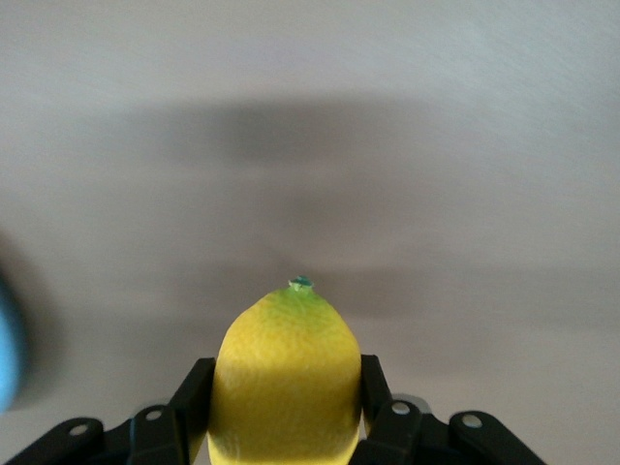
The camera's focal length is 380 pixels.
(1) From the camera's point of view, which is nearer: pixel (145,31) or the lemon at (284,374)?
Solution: the lemon at (284,374)
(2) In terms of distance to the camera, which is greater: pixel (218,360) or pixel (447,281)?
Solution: pixel (447,281)
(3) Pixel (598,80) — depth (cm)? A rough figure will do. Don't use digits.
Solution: sixteen centimetres
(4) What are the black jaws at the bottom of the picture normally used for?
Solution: They are normally used for gripping and holding objects.
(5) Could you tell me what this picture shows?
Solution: A yellow lemon with a greenish tip sits between two black gripper fingers in front of a plain, pale grey surface with soft shadows, with part of a blue object at the left edge.
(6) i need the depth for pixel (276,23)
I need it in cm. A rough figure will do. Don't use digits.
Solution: eighteen centimetres
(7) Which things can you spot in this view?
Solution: I can see a yellow lemon, two black gripper fingers, part of a blurry blue object and a pale grey surface.
